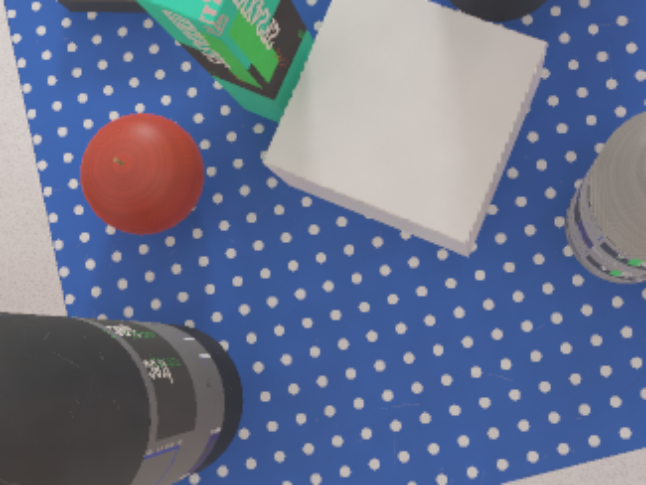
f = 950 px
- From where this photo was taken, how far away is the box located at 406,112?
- 47.9 centimeters.
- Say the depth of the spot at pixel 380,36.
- 48.5 centimeters.
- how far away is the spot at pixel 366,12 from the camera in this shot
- 48.8 centimeters.
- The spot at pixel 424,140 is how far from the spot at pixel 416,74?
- 3.5 centimeters.
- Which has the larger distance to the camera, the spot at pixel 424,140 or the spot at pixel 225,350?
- The spot at pixel 225,350.
